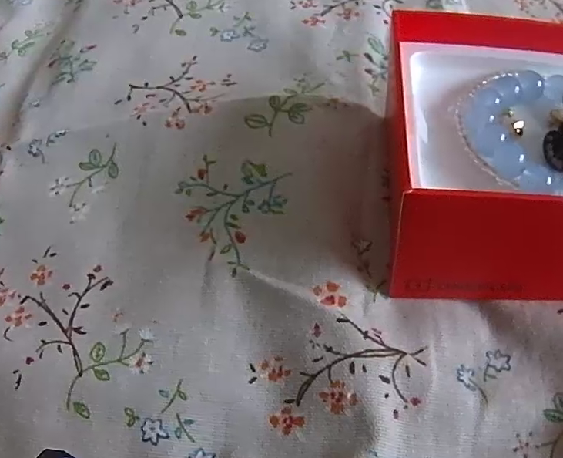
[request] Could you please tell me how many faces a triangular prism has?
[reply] Five faces.
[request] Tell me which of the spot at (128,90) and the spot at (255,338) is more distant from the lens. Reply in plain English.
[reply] Between the spot at (128,90) and the spot at (255,338), the one lying at greater depth is the spot at (128,90).
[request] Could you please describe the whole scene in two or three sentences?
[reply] A pale cloth printed with small sprigs of flowers and leaves fills most of the view. At the right edge, partly cut off, is an open red box with a white interior that holds light blue beaded jewellery. A small dark shape also shows at the bottom left edge.
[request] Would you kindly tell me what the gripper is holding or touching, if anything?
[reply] Nothing that can be seen.
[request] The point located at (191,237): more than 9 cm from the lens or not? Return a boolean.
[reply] true
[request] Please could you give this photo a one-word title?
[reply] Jewellery
